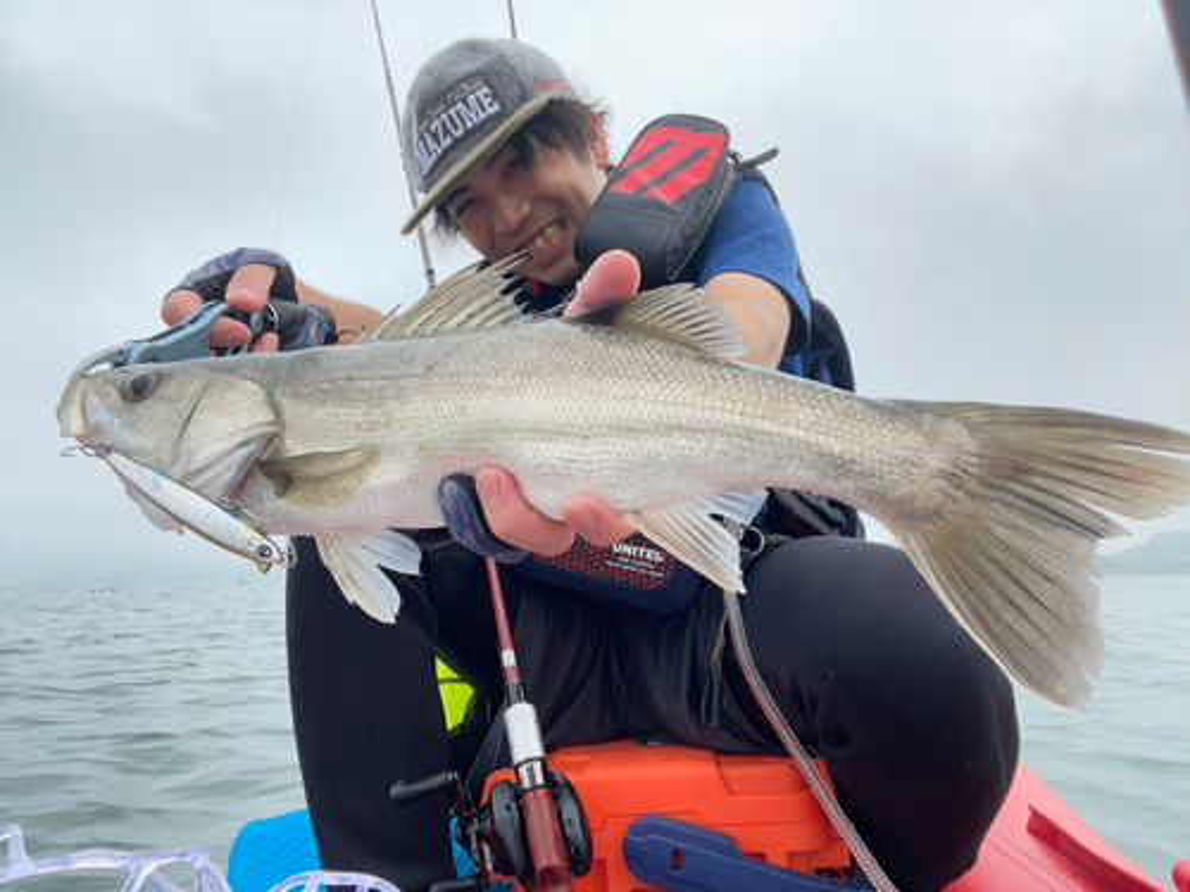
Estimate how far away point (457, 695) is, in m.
0.731
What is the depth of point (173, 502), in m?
0.494
